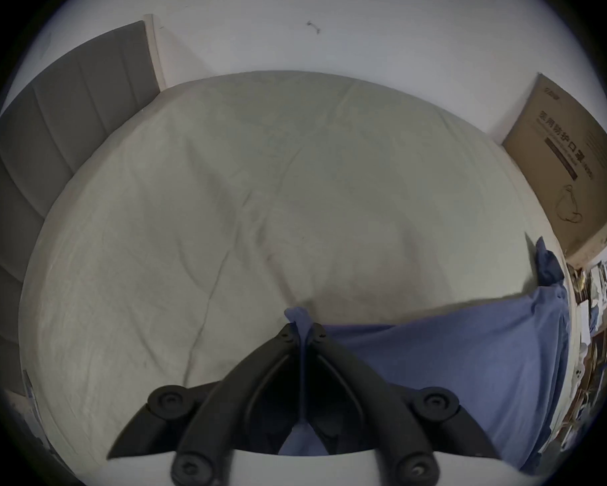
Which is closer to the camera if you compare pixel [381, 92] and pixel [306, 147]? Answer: Pixel [306, 147].
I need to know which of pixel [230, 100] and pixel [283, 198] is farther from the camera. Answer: Pixel [230, 100].
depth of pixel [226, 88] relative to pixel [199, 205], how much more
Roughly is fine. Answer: 19 centimetres.
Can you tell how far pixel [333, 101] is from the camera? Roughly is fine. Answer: 30 centimetres.
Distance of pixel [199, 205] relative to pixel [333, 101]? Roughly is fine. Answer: 32 centimetres.
